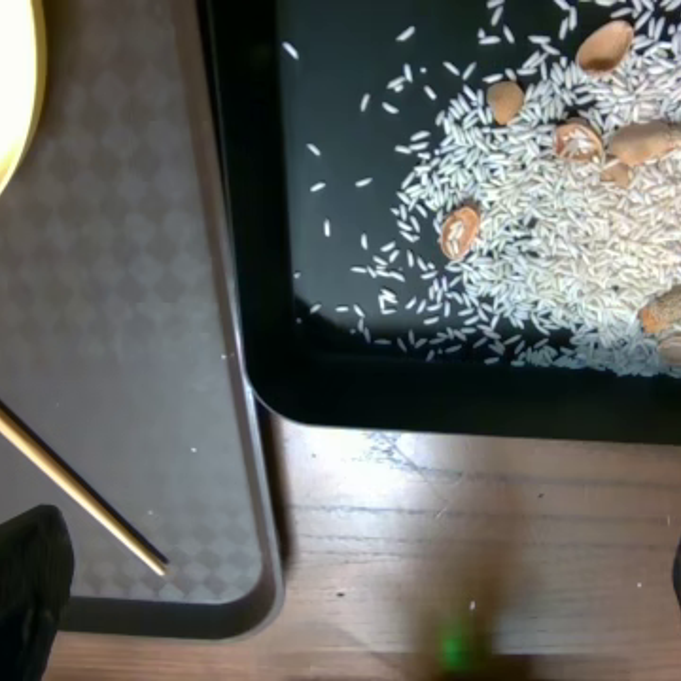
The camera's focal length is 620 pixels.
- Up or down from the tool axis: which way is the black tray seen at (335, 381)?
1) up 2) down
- 2
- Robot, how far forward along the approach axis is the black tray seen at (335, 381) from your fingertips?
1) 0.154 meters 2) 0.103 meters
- 1
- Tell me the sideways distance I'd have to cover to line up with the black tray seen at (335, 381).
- Left by 0.013 meters.
